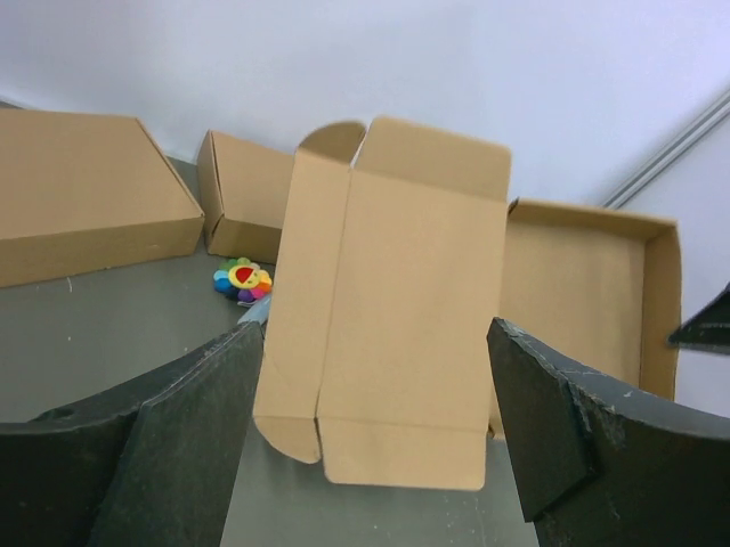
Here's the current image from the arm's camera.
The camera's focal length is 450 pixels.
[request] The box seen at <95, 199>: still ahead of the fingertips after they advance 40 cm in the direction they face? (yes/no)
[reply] no
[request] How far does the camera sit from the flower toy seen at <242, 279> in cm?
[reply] 55.3 cm
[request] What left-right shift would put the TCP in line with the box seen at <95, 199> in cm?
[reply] left 28.8 cm
